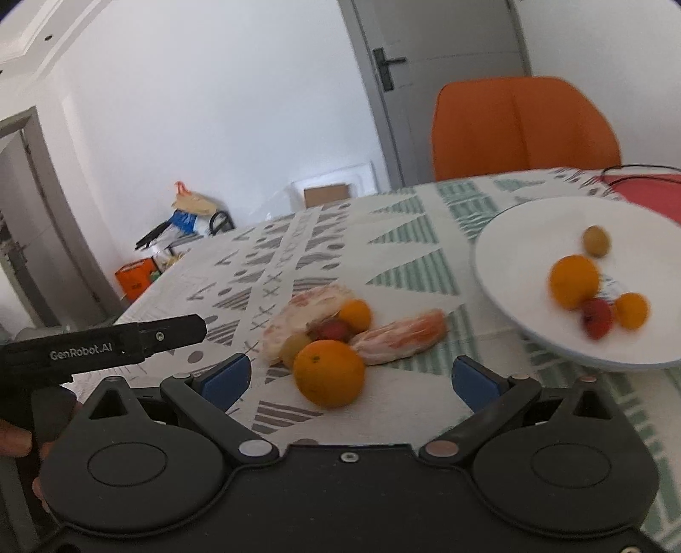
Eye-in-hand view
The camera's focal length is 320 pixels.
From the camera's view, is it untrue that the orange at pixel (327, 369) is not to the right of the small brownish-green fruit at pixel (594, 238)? No.
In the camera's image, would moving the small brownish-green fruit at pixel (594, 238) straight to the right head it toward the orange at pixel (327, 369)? No.
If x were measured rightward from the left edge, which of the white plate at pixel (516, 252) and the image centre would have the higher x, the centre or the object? The object.
